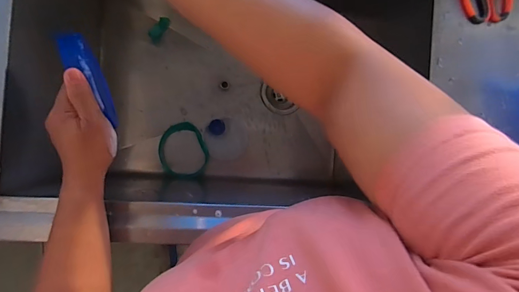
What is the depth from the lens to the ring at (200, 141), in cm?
85.3
